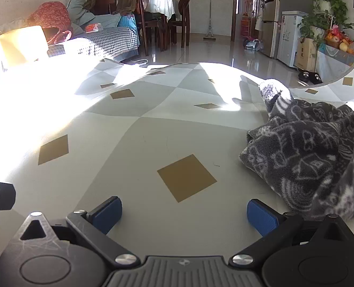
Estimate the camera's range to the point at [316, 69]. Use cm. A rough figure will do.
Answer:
I'd say 145cm.
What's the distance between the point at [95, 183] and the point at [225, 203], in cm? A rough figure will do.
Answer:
Looks like 10cm.
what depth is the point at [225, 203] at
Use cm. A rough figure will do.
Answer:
13cm, roughly.
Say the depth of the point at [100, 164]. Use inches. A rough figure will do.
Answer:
Close to 6in.
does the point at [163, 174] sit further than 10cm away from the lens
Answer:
yep
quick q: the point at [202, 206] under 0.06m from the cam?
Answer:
nope
